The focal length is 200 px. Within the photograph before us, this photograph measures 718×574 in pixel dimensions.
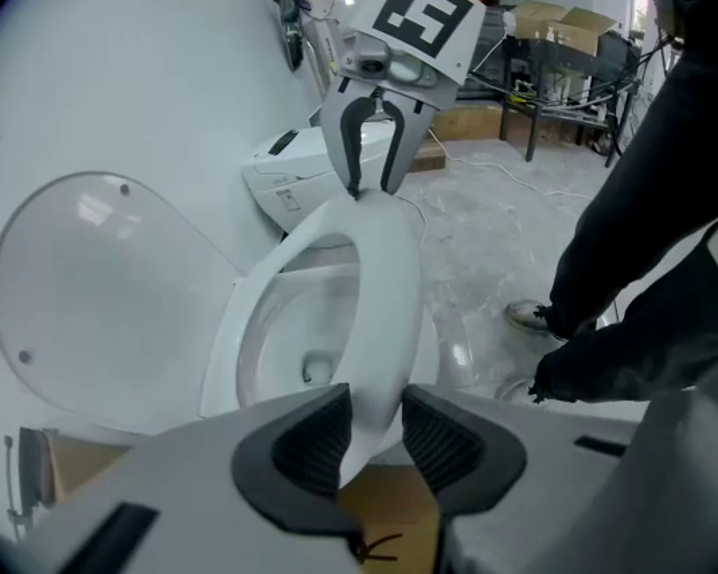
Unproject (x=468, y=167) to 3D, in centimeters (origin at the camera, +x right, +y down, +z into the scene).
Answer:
(68.1, -76.7, 107.2)

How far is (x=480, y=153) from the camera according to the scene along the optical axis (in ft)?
3.709

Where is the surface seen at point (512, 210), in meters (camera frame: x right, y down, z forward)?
(0.761, -0.390, 0.818)

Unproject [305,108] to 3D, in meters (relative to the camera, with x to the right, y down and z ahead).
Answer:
(-0.445, -1.420, 1.298)

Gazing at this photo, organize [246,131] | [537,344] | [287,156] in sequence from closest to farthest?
1. [537,344]
2. [287,156]
3. [246,131]

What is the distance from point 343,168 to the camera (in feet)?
0.626

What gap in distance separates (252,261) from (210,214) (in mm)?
250

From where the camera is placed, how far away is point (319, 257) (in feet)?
3.248

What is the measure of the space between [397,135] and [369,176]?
0.604 metres

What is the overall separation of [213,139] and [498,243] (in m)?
1.228

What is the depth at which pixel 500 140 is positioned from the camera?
1195 mm

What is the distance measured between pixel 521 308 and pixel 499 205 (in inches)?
23.73

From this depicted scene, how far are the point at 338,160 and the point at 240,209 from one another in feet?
2.433

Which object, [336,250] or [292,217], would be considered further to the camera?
[336,250]

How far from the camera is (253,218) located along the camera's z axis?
815 mm

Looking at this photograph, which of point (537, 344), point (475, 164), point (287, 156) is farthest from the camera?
point (475, 164)

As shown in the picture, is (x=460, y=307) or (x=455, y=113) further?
(x=455, y=113)

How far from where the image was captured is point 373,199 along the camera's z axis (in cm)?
19.7

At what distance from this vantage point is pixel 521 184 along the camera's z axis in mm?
891

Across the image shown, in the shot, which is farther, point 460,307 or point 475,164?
point 475,164

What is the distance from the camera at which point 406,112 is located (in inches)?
5.75

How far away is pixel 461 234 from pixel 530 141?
1058 mm

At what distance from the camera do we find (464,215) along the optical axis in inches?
34.58
